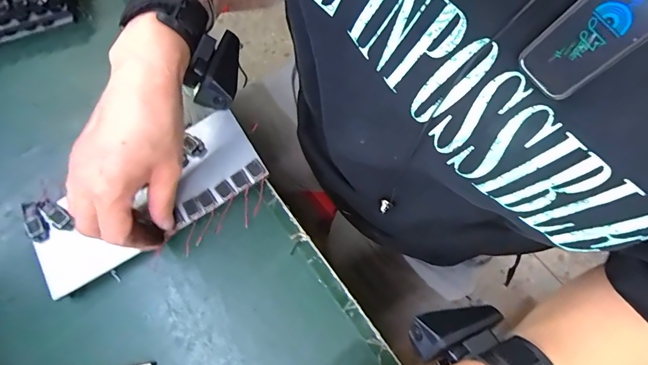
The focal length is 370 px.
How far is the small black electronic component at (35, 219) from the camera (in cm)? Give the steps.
Opposite edges: (30, 202), (40, 242)
Real size ≈ 3.6 cm
Size in the image = sqrt((40 - 30)^2 + (242 - 202)^2) = 41 px
Distance = focal length * real size / size in the image = 370 * 3.6 / 41 = 32.5 cm
